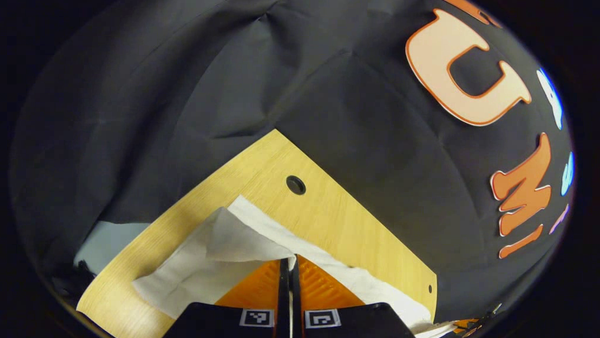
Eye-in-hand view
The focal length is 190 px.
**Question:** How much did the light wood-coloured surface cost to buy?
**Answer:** The photo can't show what it cost, so I can't tell.

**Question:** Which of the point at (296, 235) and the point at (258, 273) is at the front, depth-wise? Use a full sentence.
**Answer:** Between the point at (296, 235) and the point at (258, 273), the one more in the foreground is the point at (258, 273).

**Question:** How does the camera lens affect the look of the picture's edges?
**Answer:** The wide-angle lens curves the view and leaves the corners black.

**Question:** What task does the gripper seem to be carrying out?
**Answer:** Wiping or handling a white cloth

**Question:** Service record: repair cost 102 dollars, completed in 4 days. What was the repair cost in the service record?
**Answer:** The repair cost was 102 dollars.

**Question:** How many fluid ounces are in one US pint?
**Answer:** 16 fluid ounces

